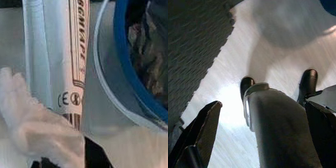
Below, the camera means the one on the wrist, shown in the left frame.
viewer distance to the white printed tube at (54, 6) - 12.3 centimeters
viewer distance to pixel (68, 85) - 10.7 centimeters
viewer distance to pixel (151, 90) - 56.4 centimeters
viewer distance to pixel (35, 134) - 7.6 centimeters
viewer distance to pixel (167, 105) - 56.6 centimeters
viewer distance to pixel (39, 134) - 7.6 centimeters
